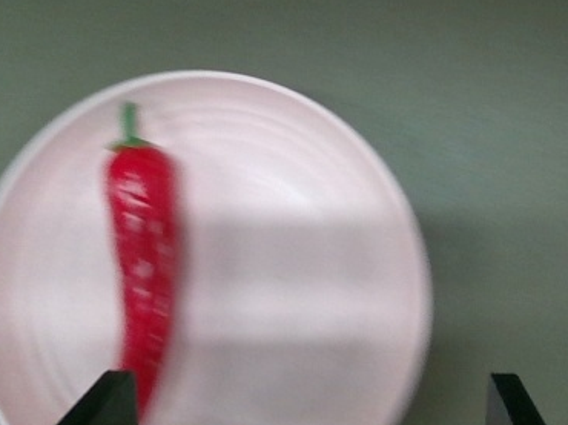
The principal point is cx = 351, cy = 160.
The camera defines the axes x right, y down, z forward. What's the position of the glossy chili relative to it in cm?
(-9.2, 4.5, 26.3)
